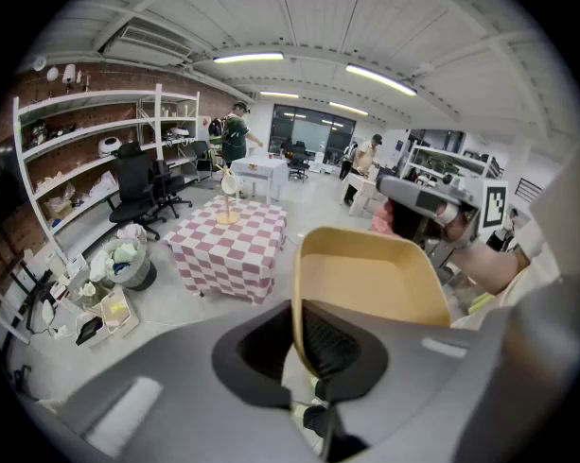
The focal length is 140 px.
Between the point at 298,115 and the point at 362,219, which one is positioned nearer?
the point at 362,219

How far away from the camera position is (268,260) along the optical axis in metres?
0.667

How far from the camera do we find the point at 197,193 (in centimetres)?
249.8

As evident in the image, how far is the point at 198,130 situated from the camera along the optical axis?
236.1 centimetres

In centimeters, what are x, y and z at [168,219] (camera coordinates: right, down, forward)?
(-177.4, -18.0, 172.5)

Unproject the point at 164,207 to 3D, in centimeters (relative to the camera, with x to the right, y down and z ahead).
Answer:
(-197.8, -38.8, 180.7)

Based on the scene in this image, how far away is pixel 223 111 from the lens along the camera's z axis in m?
3.507

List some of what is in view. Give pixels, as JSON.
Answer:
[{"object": "container", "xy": [374, 277]}]

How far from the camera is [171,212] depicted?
6.162 feet

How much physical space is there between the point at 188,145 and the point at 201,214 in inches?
113.51

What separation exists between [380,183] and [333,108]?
669.7cm

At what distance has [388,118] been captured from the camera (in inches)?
139.46

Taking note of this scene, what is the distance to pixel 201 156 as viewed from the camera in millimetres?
2403

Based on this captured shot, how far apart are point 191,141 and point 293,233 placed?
273.7cm

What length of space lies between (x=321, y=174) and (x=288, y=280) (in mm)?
5113

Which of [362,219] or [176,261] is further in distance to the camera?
[362,219]

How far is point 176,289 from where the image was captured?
1.008 meters

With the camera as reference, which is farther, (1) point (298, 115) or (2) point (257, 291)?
(1) point (298, 115)
